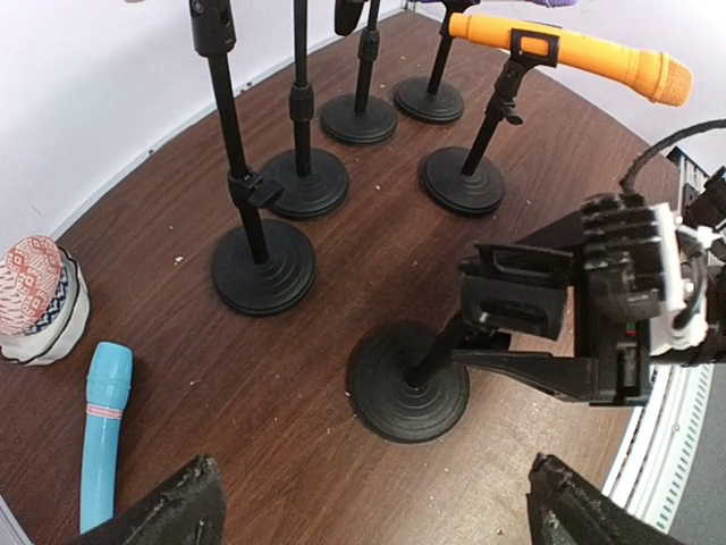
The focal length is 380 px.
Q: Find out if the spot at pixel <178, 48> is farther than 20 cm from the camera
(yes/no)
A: Yes.
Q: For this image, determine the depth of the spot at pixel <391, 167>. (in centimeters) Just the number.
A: 48.0
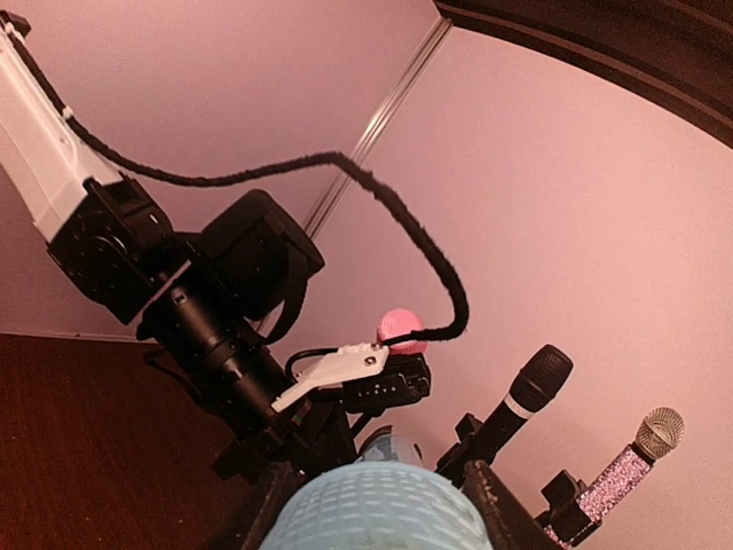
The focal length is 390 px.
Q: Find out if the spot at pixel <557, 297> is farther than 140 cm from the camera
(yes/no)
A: No.
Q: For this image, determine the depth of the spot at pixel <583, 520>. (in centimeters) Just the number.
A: 31.4
